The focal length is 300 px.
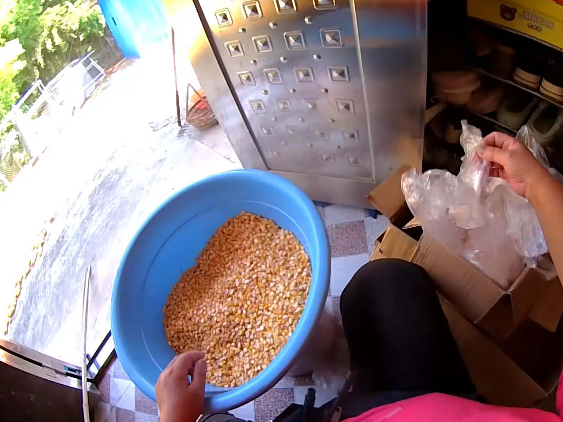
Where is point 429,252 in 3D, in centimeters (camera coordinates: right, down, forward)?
(26.1, 7.3, 48.1)

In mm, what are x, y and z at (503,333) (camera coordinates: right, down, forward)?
(432, 243, 434)

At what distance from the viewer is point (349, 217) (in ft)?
3.509

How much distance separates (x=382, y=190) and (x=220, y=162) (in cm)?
136.3

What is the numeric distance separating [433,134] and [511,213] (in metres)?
0.567

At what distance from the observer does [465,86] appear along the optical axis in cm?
67.2

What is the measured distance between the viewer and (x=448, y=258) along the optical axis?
0.446m

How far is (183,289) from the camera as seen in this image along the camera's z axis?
2.145ft

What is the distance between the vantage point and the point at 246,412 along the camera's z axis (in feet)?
2.366

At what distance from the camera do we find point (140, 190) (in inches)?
81.41

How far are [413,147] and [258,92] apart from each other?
455 mm

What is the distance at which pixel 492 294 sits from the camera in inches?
14.87

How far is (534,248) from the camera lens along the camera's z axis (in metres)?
0.347

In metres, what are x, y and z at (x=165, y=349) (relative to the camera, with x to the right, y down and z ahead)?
(-0.257, 0.272, 0.540)

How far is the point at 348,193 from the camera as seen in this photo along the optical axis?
1135mm

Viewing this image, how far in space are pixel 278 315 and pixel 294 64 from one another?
572 mm

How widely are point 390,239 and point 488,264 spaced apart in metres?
0.267
